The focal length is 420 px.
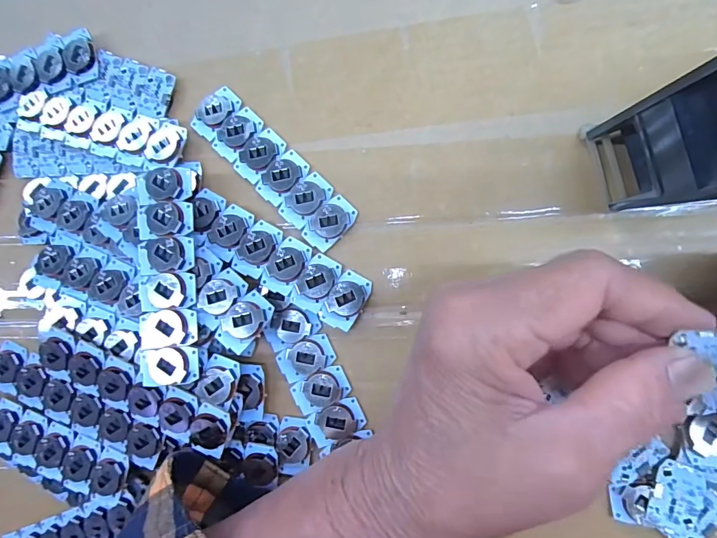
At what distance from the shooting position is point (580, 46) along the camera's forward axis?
20.4 cm

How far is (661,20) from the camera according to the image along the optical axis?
19.6cm

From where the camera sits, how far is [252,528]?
17.2 cm

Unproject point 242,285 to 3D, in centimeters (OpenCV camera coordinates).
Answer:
(-5.8, 0.8, 21.0)

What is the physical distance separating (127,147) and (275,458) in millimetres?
185

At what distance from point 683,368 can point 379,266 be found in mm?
131

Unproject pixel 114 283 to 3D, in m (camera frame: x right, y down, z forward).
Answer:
(-0.128, 0.008, 0.220)

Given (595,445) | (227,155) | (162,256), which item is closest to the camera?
(595,445)

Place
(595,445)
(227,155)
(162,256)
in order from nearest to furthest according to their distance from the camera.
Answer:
(595,445) < (162,256) < (227,155)

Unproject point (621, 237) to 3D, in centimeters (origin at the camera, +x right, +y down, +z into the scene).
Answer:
(12.5, -1.5, 19.9)

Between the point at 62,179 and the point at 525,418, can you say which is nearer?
the point at 525,418

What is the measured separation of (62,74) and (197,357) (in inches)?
7.30

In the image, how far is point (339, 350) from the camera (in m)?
0.222

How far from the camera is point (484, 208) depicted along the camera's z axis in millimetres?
212

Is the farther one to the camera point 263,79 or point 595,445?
point 263,79

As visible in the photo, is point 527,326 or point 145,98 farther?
point 145,98

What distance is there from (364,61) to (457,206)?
0.093 metres

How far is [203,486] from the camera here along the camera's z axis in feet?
0.720

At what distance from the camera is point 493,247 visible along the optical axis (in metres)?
0.209

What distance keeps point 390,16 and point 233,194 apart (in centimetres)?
12.6

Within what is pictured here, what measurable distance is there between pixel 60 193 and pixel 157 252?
3.17 inches

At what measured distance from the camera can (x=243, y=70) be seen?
23.7 cm

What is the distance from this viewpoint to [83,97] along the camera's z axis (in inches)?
9.60
